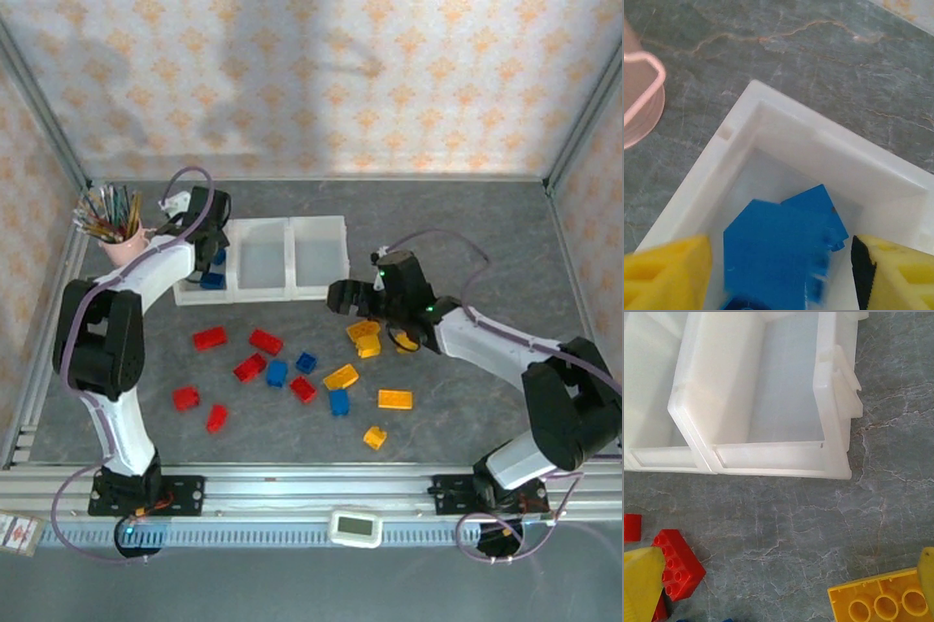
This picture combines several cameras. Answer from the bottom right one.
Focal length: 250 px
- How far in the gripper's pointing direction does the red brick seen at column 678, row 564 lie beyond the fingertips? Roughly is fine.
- About 10 cm.
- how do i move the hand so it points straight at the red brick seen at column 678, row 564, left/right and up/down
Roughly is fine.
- Left 10 cm, down 11 cm.
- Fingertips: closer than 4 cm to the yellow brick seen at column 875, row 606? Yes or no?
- No.
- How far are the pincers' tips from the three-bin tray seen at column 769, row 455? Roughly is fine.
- About 10 cm.
